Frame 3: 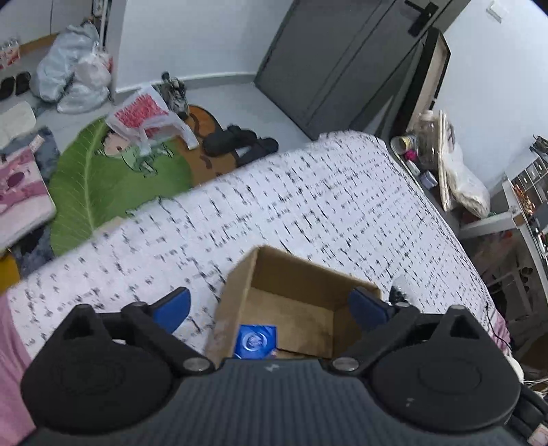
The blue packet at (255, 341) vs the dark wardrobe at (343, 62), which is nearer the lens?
The blue packet
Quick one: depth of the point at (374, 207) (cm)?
Roughly 49.6 centimetres
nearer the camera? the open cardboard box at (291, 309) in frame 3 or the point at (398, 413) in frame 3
The point at (398, 413) in frame 3
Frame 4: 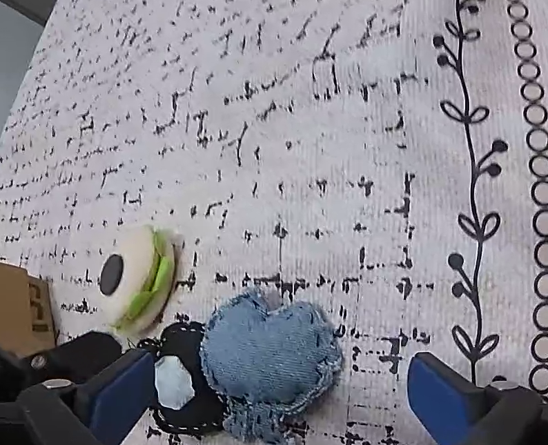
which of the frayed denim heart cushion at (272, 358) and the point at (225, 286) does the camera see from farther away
The point at (225, 286)
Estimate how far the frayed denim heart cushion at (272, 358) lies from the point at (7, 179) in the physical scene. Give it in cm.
Roughly 48.3 centimetres
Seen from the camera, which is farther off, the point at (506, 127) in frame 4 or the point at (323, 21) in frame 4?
The point at (323, 21) in frame 4
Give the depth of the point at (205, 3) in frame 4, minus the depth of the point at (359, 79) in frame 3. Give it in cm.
-67.2 centimetres
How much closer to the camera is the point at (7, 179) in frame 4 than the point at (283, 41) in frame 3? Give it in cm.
65.1 centimetres
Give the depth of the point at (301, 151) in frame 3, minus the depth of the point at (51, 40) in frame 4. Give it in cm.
-13.8 centimetres
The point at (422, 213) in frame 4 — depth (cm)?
Roughly 20.0 centimetres
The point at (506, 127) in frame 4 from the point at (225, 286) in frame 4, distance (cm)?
Roughly 14.9 centimetres
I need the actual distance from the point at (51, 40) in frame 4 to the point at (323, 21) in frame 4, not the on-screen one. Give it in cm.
Roughly 50.9 centimetres
